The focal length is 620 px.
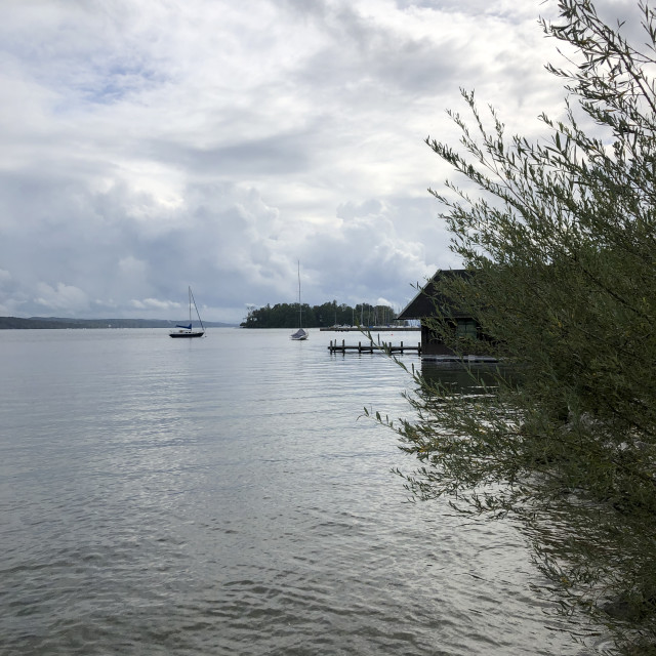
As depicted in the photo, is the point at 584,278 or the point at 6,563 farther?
the point at 6,563

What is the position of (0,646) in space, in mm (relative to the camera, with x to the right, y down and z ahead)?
(-3385, 3290, 6398)

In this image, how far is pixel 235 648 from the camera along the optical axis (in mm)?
6422

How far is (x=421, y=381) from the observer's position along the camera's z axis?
544 centimetres

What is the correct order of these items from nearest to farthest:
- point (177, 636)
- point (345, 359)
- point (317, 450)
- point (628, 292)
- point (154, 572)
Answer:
point (628, 292) → point (177, 636) → point (154, 572) → point (317, 450) → point (345, 359)

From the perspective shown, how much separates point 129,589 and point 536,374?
568 cm

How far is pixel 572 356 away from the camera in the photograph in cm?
512

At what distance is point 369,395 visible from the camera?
3019 centimetres

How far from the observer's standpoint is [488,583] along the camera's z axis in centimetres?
795

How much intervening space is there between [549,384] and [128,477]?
1119cm

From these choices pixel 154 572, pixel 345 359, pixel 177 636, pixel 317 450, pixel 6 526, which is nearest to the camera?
pixel 177 636

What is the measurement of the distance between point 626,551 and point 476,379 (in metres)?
1.74

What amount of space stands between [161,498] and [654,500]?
9653 millimetres

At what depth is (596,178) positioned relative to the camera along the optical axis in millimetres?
4812

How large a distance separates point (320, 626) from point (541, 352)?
4.14 metres

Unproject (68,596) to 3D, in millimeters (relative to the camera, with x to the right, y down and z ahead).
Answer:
(-3202, 3303, 7629)

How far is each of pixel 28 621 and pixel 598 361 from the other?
260 inches

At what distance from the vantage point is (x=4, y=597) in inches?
297

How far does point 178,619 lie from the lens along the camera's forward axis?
7023mm

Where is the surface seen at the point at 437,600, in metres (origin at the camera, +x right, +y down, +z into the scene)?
(1.32, 3.30, 7.51)

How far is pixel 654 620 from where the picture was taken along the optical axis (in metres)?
5.77

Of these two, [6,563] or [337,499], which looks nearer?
[6,563]
